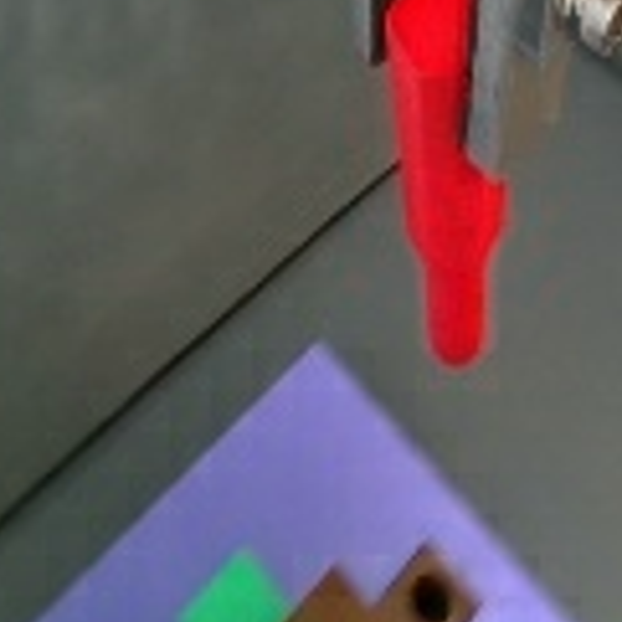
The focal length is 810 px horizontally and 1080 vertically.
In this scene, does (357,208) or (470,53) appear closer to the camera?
(470,53)

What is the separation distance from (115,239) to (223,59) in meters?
0.107

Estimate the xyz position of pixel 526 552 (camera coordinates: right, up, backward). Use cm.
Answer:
(11.7, -9.7, -43.1)

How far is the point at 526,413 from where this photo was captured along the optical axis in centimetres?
47.3

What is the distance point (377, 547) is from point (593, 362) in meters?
0.193

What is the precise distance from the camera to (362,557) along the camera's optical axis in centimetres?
37.3

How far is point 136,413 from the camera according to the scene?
477mm

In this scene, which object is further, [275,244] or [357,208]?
[357,208]

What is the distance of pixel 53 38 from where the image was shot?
449 millimetres

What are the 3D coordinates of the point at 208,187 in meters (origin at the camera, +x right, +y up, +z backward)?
(-0.061, 0.057, -0.495)

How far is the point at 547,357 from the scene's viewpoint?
1.618 ft

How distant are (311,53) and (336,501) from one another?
0.241 m

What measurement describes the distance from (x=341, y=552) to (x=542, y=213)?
0.874 feet

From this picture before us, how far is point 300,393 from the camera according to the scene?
41.8 cm

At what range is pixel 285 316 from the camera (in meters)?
0.510

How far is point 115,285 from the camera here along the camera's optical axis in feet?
1.537

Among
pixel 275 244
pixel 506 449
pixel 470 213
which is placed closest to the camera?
pixel 470 213

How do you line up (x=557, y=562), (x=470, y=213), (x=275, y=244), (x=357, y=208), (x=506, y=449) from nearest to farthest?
(x=470, y=213) < (x=557, y=562) < (x=506, y=449) < (x=275, y=244) < (x=357, y=208)

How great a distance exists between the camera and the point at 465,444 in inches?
18.28

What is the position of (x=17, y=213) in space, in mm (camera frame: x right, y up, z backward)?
(-154, 40, -443)

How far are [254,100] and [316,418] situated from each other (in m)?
0.176

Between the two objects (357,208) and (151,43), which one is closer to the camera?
(151,43)

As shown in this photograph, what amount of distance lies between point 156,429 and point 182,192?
0.104m
